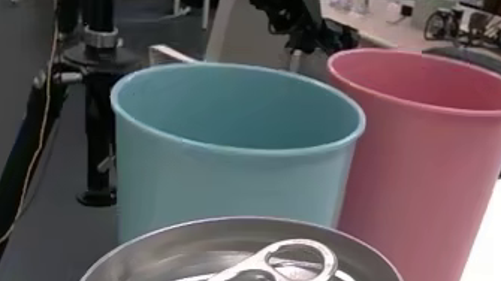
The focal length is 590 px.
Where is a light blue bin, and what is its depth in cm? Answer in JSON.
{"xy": [175, 142], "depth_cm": 31.6}
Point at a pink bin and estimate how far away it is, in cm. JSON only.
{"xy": [426, 163], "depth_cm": 43.7}
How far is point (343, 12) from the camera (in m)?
2.441
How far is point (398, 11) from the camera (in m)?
2.587
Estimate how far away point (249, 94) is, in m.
0.455
